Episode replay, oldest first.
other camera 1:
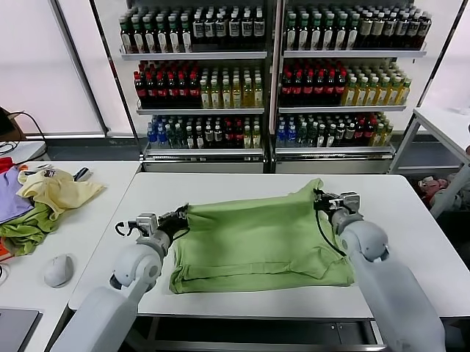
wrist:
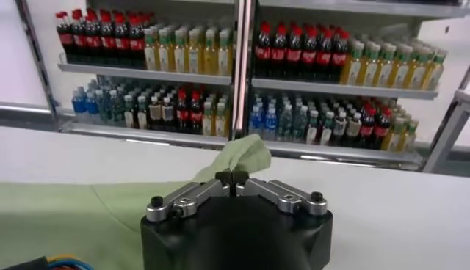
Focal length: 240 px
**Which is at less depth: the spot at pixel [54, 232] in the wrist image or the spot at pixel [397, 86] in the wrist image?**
spot at pixel [54, 232] in the wrist image

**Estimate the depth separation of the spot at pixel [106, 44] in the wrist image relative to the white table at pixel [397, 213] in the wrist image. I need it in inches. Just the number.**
33.4

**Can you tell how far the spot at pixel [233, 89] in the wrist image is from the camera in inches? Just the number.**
44.4

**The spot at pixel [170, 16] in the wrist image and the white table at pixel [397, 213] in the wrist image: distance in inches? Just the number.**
57.2

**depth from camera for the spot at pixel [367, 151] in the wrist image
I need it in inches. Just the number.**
48.5

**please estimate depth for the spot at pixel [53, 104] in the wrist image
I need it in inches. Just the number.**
50.0

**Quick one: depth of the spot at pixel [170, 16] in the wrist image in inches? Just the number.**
54.6

